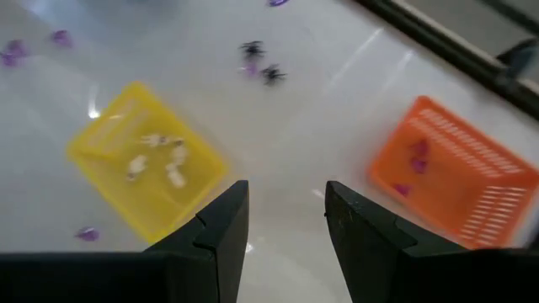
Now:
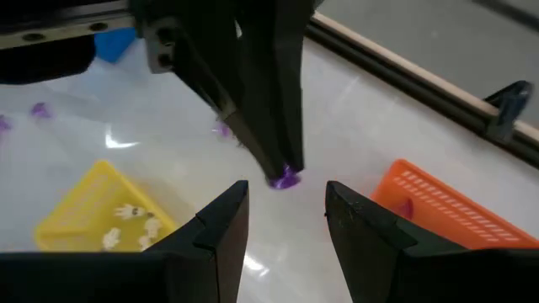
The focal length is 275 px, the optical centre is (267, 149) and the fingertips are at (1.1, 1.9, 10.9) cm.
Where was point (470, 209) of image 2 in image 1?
[482, 144]
